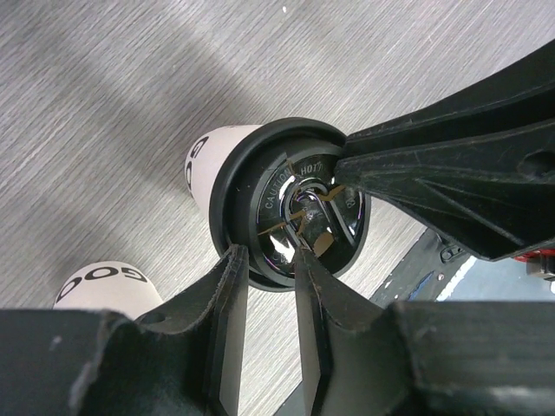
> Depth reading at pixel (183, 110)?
The distance between the camera and pixel (183, 110) comes out to 9.2 inches.
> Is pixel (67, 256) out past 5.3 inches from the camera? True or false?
True
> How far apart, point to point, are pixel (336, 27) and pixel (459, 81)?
The distance of pixel (336, 27) from pixel (459, 81) is about 6.8 inches.
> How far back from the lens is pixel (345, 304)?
From where the picture was taken, pixel (345, 304) is about 3.2 inches away.
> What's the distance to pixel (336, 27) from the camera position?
Pixel (336, 27) appears at a camera distance of 10.7 inches.
